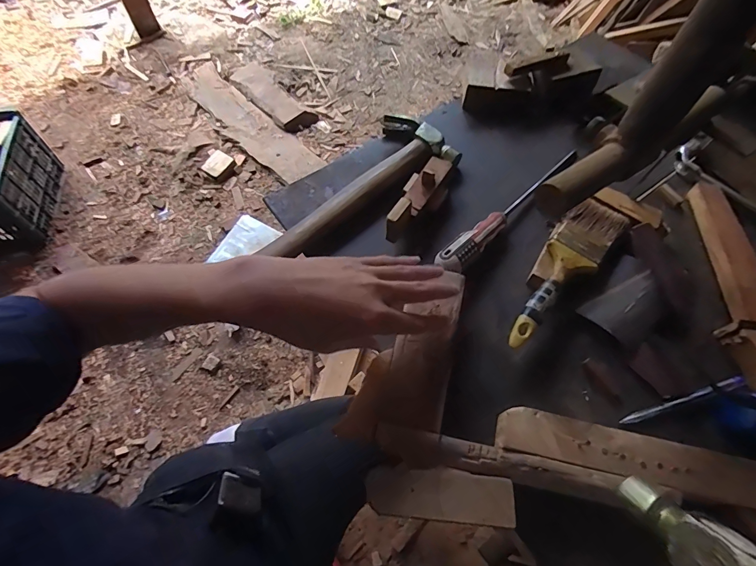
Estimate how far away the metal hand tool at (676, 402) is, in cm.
38.4
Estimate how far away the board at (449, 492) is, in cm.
32.2
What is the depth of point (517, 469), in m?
0.321
